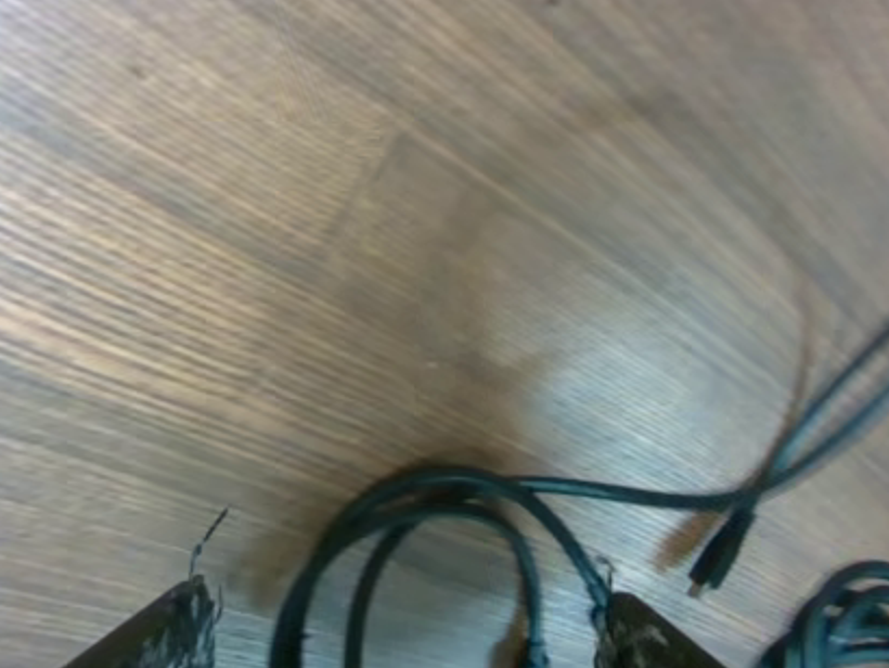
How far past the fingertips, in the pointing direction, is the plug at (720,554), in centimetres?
16.9

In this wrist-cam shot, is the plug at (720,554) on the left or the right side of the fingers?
right

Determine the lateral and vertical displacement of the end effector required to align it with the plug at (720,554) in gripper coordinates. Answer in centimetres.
13.3 right, then 13.2 down

